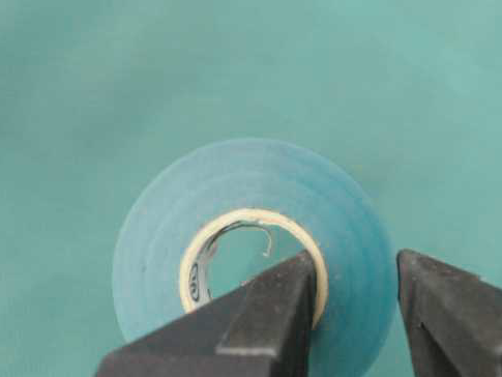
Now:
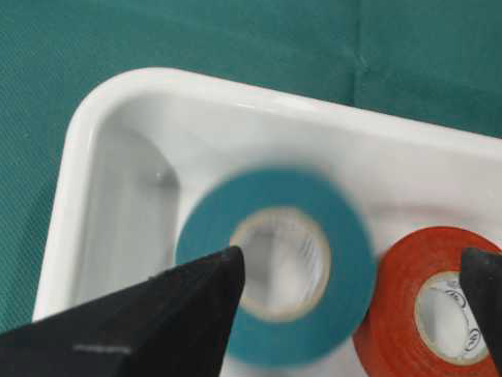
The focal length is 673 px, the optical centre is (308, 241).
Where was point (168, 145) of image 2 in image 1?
out of view
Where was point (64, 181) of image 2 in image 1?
out of view
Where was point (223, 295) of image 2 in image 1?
on the gripper
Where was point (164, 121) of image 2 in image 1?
out of view
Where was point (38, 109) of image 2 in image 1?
out of view
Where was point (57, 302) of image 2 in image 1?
out of view
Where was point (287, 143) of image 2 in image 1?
out of view
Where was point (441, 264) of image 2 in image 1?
out of view
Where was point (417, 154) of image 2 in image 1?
out of view
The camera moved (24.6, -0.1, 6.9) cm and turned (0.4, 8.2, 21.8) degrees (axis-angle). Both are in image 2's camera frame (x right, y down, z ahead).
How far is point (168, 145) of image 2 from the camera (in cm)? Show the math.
In image 1: out of view, so can't triangulate
Estimated depth ≈ 24.8 cm
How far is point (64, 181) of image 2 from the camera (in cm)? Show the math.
In image 1: out of view, so can't triangulate
Estimated depth ≈ 20.6 cm
